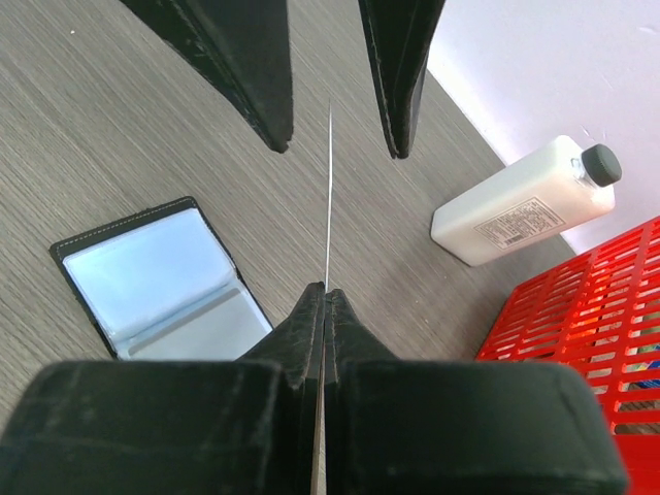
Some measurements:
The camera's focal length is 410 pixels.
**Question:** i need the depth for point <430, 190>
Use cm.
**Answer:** 48.5 cm.

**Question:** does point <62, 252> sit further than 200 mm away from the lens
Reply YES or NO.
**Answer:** YES.

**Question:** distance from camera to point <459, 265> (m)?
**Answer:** 0.463 m.

